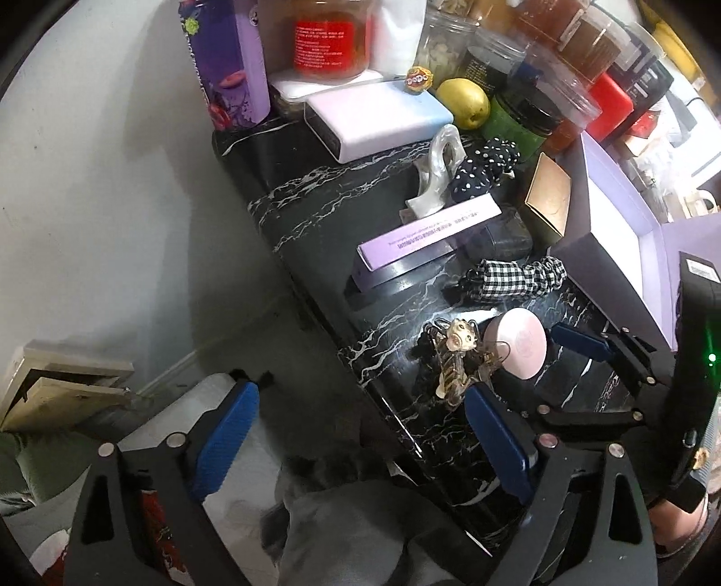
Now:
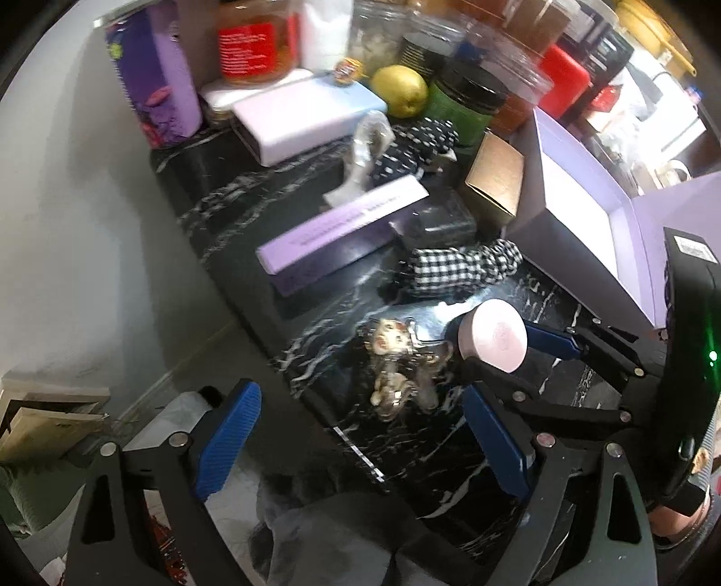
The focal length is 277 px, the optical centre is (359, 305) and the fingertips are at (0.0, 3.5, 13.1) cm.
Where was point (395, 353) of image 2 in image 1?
[463, 351]
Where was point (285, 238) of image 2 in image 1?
[384, 239]
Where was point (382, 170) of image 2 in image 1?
[462, 185]
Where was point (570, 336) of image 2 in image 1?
[604, 340]
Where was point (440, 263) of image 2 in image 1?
[503, 274]
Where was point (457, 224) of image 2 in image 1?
[517, 240]
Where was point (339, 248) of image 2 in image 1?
[424, 252]
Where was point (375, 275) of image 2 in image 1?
[441, 278]
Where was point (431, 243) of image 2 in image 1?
[495, 255]
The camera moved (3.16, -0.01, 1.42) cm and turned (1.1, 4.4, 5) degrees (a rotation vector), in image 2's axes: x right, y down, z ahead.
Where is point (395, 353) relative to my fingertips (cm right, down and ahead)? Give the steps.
In image 1: (463, 351)
Lens distortion: too large to triangulate
Depth by eye ~ 13.6 cm
Right of the camera = (x - centre x) * depth / focal length = (395 - 359) * 13.6 / 277 = 1.8 cm
Down from the camera = (y - centre y) * depth / focal length = (353 - 305) * 13.6 / 277 = 2.4 cm
Offset = (right, down, depth) - fingertips = (1.8, 2.4, 13.6) - (0.0, 3.5, 13.1) = (1.8, -1.1, 0.5) cm
Between the fingers? maybe
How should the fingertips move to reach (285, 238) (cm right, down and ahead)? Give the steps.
In image 1: (384, 239)
Lens distortion: small
Without the rotation = (384, 239) rotated by (-1.1, -4.4, -5) degrees = (357, 244)
Shift in x = 357 - 285 = 72 px
Pixels from centre = 357 - 359 = -2 px
Depth = (focal length * move right - pixels from centre * move ahead) / shift = (277 * 3.16 - (-2) * 1.42) / 72 = (875.32 - (-2.84)) / 72 = 878.16 / 72 = 12.2 cm
Right of the camera ~ -3.4 cm
Down from the camera ~ -3.1 cm
Offset = (right, down, depth) - fingertips = (-3.4, -3.1, 12.2) - (0.0, 3.5, 13.1) = (-3.4, -6.6, -0.9) cm
Between the fingers? no
